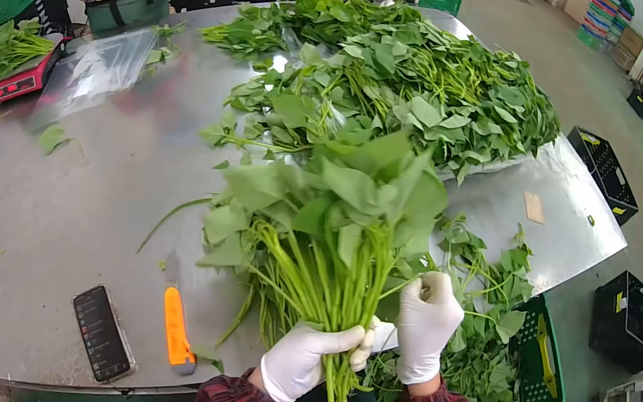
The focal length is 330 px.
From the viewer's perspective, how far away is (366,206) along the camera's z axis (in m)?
0.259

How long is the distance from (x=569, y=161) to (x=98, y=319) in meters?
1.264

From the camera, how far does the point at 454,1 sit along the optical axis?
2709 millimetres

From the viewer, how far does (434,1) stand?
2853 mm

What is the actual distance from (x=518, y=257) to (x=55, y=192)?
3.387 feet

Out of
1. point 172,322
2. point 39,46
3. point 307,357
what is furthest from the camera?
point 39,46

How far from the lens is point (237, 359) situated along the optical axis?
454 millimetres

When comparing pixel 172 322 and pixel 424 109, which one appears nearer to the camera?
pixel 172 322

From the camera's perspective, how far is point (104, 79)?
813mm

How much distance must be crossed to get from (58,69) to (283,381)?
1.312 meters

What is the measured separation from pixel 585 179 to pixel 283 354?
103.9 cm

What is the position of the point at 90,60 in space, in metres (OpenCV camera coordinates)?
(-0.808, -0.514, 0.895)

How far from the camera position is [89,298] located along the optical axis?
449mm

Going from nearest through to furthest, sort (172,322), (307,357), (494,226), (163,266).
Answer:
(307,357)
(172,322)
(163,266)
(494,226)

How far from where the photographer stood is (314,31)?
2.972 ft

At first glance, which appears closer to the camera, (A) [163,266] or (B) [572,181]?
(A) [163,266]

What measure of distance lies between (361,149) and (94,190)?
624 mm

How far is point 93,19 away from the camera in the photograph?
97.5 centimetres

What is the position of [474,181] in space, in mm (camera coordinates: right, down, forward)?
(369, -49, 737)

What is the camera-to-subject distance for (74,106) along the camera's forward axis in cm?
74.8

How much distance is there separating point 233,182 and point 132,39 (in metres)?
1.006

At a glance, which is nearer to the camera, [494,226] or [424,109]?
[424,109]

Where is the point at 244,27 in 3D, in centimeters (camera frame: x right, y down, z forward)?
(-22.8, -54.3, 91.3)
